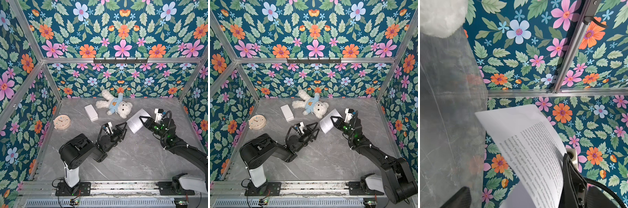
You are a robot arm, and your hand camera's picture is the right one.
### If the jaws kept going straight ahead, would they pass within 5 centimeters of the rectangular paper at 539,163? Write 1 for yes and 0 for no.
1

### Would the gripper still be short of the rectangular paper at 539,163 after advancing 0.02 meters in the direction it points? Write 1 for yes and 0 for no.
1

